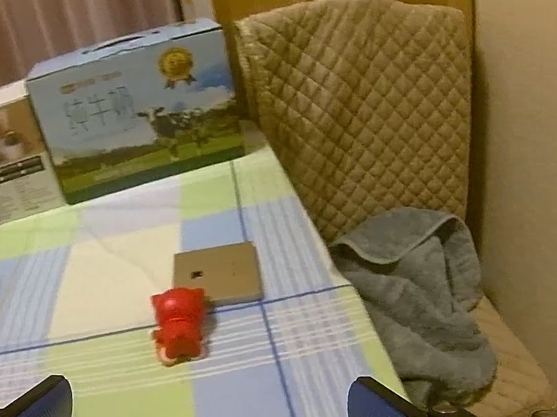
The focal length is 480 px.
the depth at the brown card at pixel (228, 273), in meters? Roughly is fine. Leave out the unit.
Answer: 0.50
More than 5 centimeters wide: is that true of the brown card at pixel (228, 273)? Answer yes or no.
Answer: yes
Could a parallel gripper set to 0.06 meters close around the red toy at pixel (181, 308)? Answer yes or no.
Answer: yes
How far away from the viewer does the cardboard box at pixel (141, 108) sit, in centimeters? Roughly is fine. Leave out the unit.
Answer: 63
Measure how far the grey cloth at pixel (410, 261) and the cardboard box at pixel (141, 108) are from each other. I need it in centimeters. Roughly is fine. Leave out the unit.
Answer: 51
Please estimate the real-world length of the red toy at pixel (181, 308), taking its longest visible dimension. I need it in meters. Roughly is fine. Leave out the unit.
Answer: 0.07
